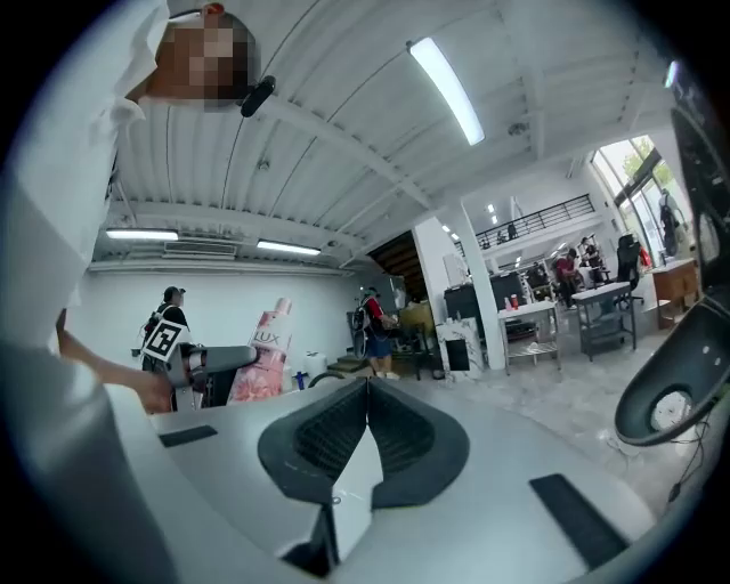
[request] Find the depth of the bottle at <261, 358>. Give it in centimeters.
[reply] I'd estimate 21 centimetres.
[request] Checking: how far is the spot at pixel <415, 295> from my camera right now (centimeters)?
[reply] 476 centimetres from the camera.
[request] I'd like to know the distance between the bottle at <261, 358> and the spot at pixel <252, 284>. Give it in centimeters.
[reply] That's roughly 400 centimetres.
[request] Give the range difference of the spot at pixel <341, 329> relative to the spot at pixel <431, 213>. Give it in centimeters.
[reply] My estimate is 200 centimetres.
[request] Report the point-to-point distance between the spot at pixel <476, 302> and the spot at pixel <341, 329>. Give it in centimeters.
[reply] roughly 345 centimetres
